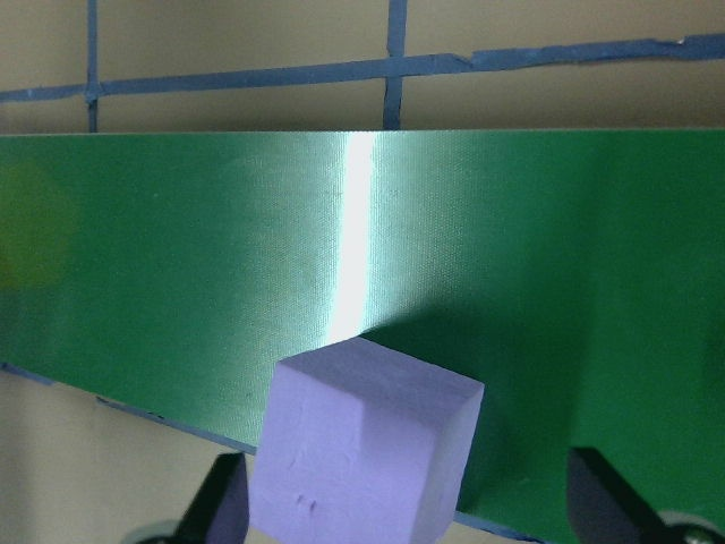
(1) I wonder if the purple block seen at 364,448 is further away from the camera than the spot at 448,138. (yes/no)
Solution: No
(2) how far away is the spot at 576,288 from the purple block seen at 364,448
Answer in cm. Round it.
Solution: Around 9 cm
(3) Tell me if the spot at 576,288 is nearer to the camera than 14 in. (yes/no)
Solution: Yes
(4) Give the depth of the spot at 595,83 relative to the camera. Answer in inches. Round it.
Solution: Around 9 in
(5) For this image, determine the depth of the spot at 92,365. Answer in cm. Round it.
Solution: Around 31 cm
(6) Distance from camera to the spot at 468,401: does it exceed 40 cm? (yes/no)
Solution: No
